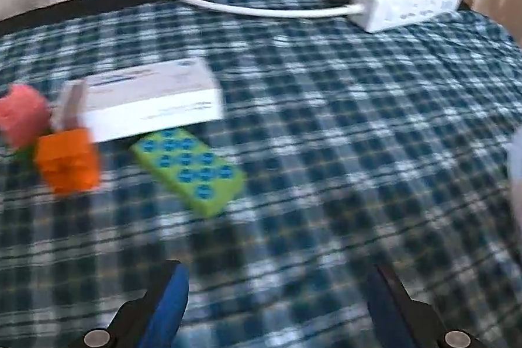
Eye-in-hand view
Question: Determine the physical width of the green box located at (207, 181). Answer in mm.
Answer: 32 mm.

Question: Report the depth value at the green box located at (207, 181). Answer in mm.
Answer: 186 mm.

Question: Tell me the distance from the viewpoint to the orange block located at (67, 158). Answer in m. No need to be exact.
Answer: 0.16 m.

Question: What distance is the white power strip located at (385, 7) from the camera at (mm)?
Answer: 319 mm.

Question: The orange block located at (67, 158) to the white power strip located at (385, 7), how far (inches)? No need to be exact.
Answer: 12 in.

